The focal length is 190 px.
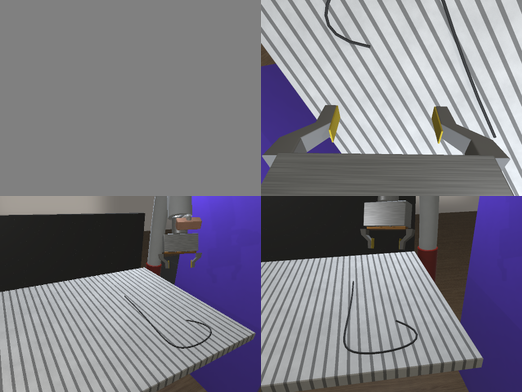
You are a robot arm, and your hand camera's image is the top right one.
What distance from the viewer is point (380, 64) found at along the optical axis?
31.6 centimetres

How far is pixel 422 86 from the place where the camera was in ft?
1.061

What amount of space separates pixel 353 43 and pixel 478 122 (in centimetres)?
25.7

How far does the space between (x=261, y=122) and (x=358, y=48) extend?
0.451m

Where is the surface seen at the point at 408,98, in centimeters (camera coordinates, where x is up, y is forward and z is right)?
(0.0, 33.1, 3.0)

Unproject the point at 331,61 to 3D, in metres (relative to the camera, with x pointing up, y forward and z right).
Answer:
(0.063, 0.320, -0.105)

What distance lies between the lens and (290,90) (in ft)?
2.442

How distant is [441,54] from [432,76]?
0.040 m

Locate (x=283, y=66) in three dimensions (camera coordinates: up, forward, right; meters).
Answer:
(0.058, 0.328, -0.195)

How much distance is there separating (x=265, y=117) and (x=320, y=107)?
1.164 feet

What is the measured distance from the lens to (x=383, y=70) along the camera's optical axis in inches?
12.55

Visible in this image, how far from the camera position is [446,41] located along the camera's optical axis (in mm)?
299

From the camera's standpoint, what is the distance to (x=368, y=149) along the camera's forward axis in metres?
0.367

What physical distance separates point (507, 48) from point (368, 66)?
0.222 meters

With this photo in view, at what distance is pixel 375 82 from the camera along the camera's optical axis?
326 mm

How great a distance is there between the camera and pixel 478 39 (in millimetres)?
296

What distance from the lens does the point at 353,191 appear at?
77 mm
